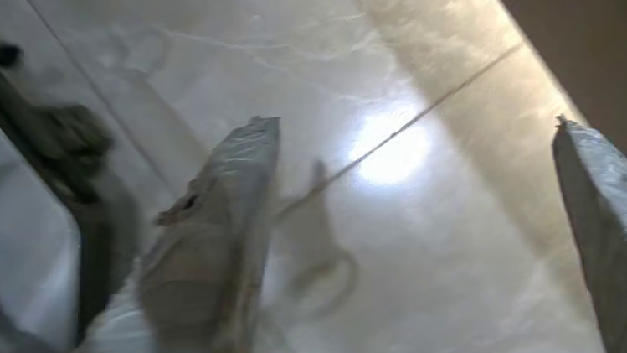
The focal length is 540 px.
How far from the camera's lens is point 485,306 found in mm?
654

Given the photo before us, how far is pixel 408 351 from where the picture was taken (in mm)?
662

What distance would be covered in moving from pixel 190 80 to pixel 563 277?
52.1 centimetres

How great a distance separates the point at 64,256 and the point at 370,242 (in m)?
0.342

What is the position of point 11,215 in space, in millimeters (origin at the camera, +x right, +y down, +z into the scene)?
(-228, 29, 433)

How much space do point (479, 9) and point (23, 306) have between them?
21.90 inches

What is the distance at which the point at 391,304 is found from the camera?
0.659 metres

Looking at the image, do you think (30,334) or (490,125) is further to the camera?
(490,125)

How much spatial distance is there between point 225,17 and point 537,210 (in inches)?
17.63

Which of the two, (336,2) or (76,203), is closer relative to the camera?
(76,203)

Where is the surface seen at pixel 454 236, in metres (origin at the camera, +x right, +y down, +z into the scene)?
(0.176, 0.074, 0.650)

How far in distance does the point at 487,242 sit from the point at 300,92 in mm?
295

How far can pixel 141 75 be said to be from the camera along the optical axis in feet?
2.148

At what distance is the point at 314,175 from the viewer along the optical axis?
2.146 ft

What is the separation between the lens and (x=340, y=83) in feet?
2.119

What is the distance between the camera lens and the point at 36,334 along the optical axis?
44.3 cm

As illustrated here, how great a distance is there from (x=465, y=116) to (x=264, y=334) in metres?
0.365

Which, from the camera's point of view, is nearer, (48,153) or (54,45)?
(48,153)

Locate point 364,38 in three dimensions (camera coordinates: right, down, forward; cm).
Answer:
(6.3, -16.6, 64.1)

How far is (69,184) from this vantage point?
47.0cm

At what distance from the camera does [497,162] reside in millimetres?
642
